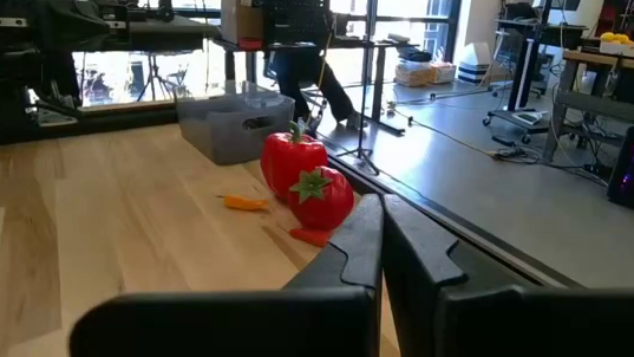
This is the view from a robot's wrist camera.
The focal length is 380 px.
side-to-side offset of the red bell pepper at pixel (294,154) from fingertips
I'd say 7.8 cm to the left.
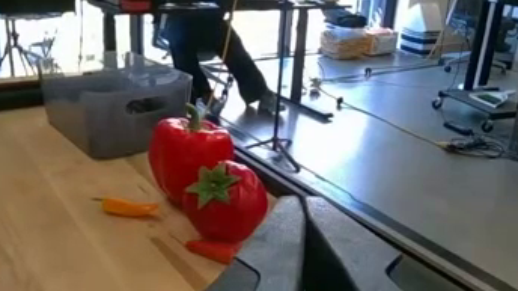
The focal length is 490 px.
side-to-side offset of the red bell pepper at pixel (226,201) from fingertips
I'd say 4.1 cm to the left.
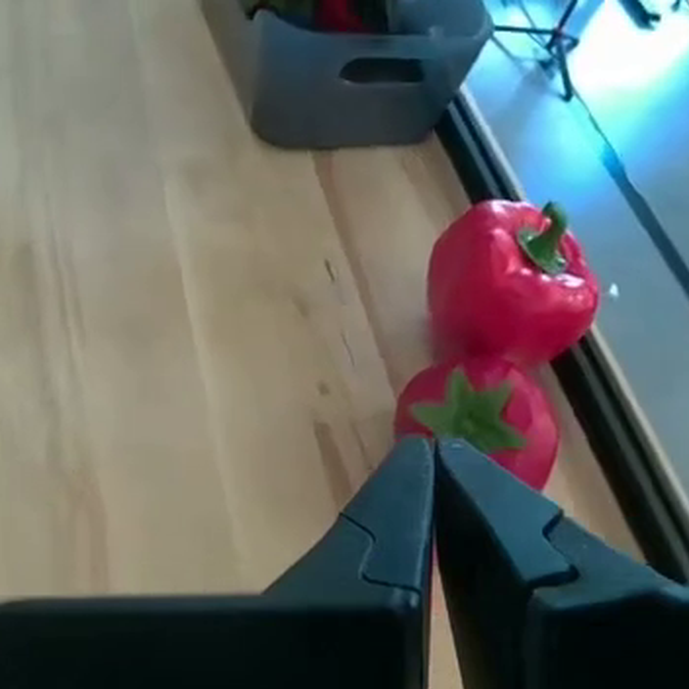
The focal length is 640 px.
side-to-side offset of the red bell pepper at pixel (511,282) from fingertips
I'd say 4.4 cm to the right.
